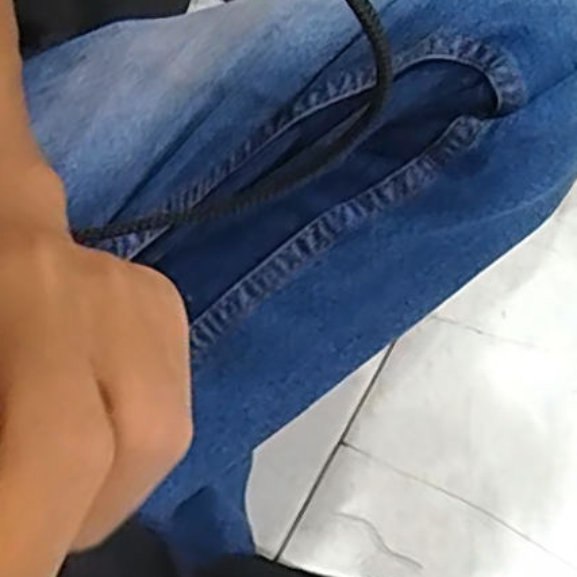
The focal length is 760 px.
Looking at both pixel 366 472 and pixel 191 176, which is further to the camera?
pixel 366 472

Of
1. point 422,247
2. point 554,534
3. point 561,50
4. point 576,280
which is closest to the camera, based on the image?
point 561,50

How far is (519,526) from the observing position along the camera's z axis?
41.8cm

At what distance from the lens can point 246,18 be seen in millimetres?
333

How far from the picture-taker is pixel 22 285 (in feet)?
0.58

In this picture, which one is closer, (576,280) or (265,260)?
(265,260)

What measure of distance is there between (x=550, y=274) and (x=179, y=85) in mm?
282

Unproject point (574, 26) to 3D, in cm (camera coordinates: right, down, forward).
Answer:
(11.3, -10.3, 27.9)

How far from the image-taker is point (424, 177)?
298 millimetres

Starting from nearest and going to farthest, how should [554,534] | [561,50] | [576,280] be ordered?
[561,50], [554,534], [576,280]

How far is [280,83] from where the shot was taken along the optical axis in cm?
30.9

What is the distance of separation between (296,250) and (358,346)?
0.164ft

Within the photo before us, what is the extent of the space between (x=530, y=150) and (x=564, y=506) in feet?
0.71

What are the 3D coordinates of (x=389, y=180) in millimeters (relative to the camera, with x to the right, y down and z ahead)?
(40, -43, 300)

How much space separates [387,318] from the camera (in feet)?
1.05

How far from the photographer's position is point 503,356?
0.47 metres

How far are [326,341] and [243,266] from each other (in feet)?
0.15

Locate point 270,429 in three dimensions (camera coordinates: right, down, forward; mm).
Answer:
(-6, 55, 323)

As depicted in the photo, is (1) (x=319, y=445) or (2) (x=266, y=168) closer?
(2) (x=266, y=168)

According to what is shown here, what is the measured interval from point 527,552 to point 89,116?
30.7 centimetres

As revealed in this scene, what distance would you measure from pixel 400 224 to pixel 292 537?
19.7 cm

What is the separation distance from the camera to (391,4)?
300 millimetres

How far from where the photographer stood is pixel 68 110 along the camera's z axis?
0.33 meters
